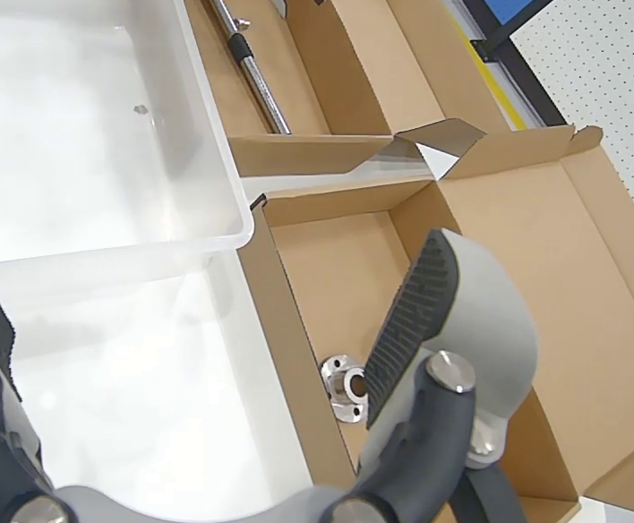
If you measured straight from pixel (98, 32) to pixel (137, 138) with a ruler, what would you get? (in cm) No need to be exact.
12
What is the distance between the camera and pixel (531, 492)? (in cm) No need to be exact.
45
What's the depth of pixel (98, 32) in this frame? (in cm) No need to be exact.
36
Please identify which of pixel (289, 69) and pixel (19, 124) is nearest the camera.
pixel (19, 124)
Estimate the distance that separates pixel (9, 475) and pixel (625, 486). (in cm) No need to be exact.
50
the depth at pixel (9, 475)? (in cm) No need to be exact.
6
